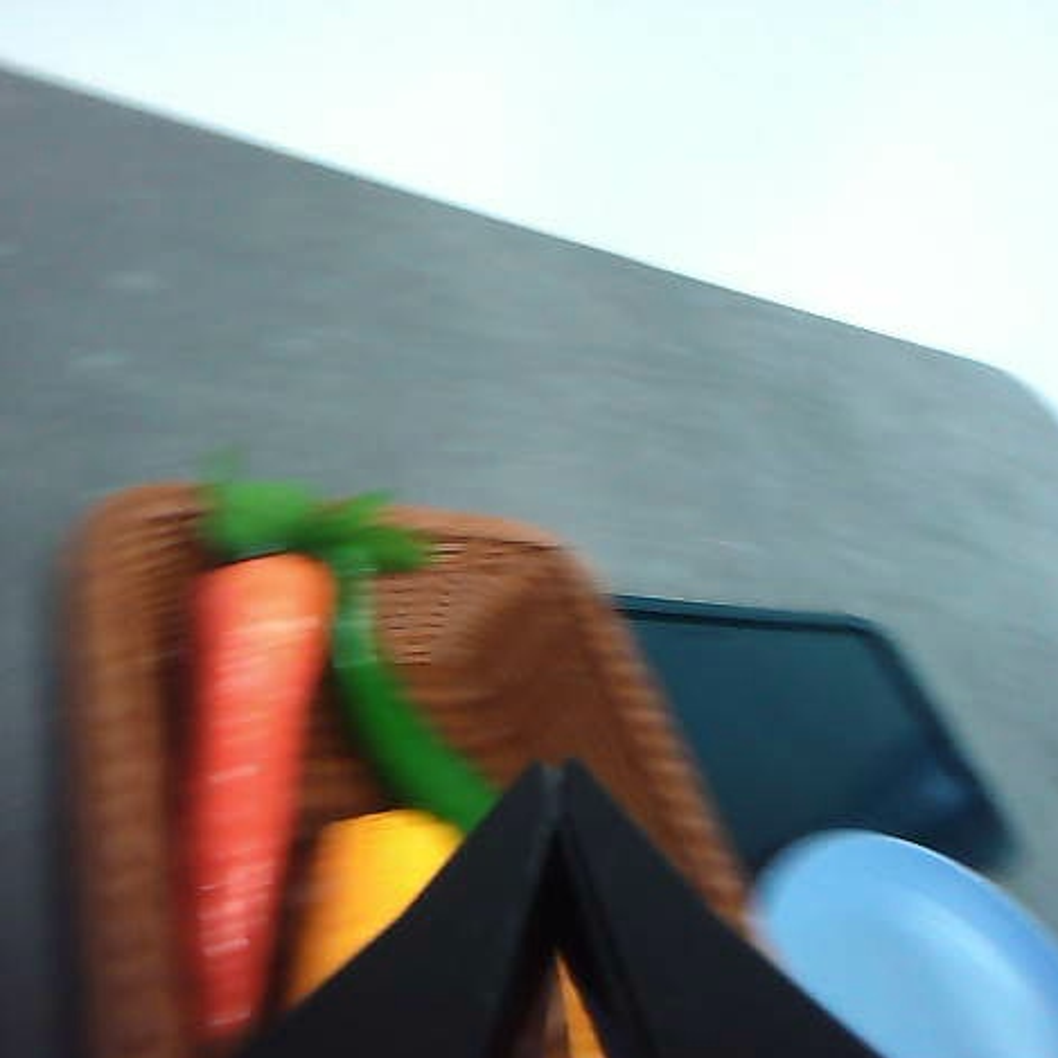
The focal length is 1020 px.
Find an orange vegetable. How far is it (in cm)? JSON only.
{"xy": [265, 607], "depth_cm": 32.1}
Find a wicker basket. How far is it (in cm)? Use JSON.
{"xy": [517, 655], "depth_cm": 42.0}
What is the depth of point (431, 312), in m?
0.652
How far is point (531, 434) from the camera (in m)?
0.602
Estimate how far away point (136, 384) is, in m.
0.471
